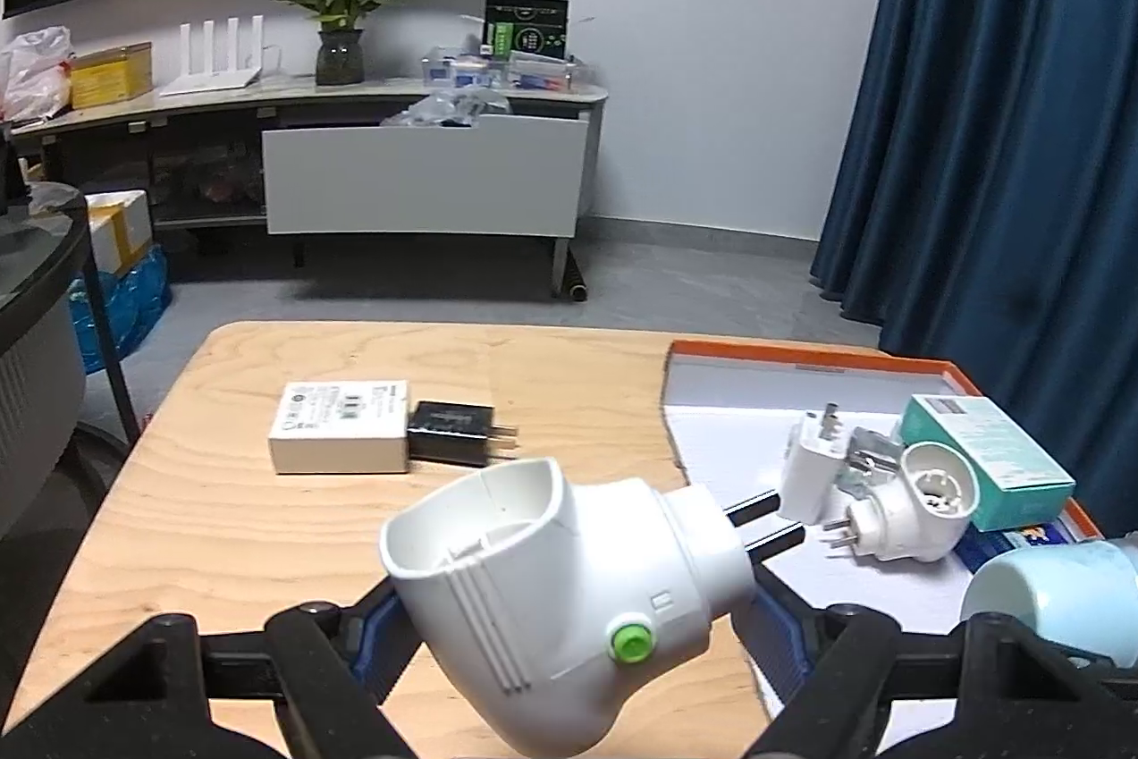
How far is the wooden desk at (230, 510) located from the white box at (341, 425)?
(A) 131 millimetres
(B) 76 millimetres
(C) 388 millimetres
(D) 225 millimetres
B
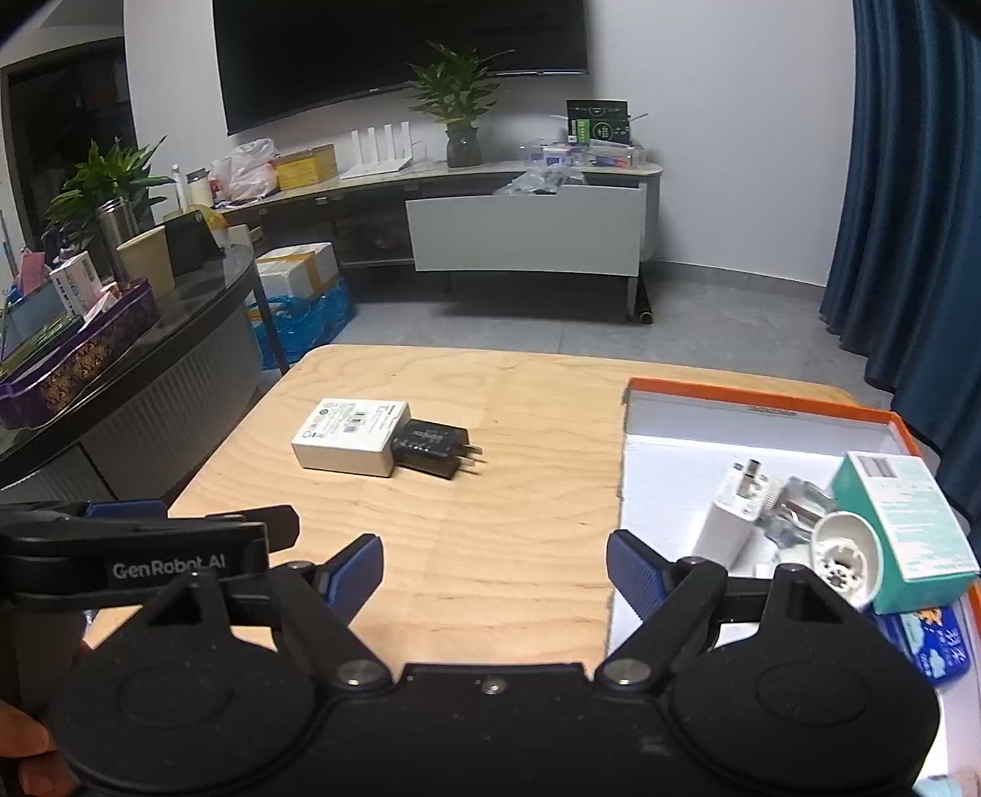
How far is the orange-rimmed tray at (675, 430) located from the white charger at (730, 522)?
(A) 73 millimetres
(B) 114 millimetres
(C) 47 millimetres
B
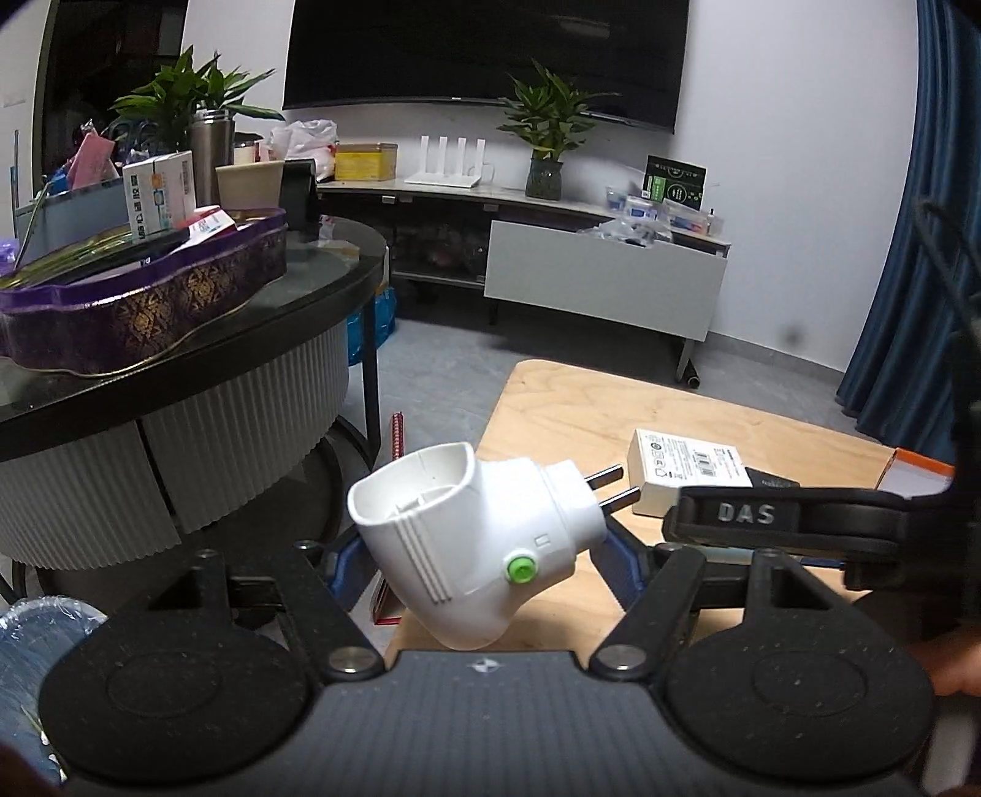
How far is the white plug adapter at (473, 540) located from the purple tin at (141, 301)?
(A) 1331 millimetres
(B) 284 millimetres
(C) 615 millimetres
B
